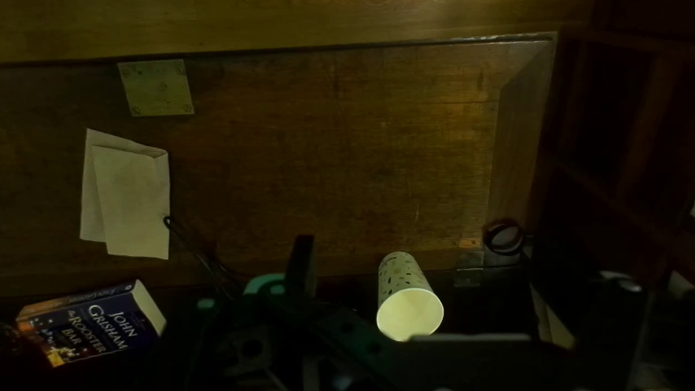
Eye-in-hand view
Operator: Depth of pixel (121,317) from the viewer? (in centimeters) Number only.
Robot: 61.7
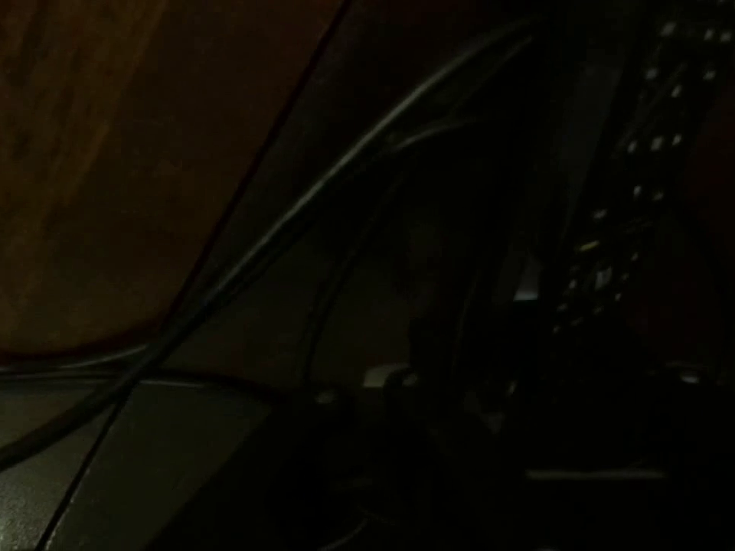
Operator: Depth of pixel (192,269) from the viewer? (in centimeters) Number only.
Robot: 18.6
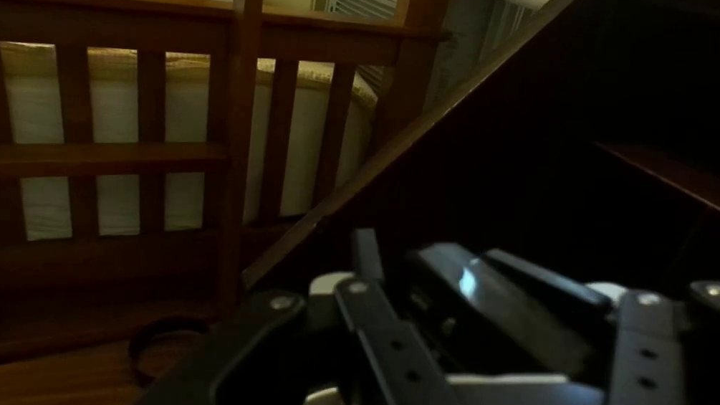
Operator: Depth of pixel (369,85) from the viewer? (in centimeters) Number only.
Robot: 94.2
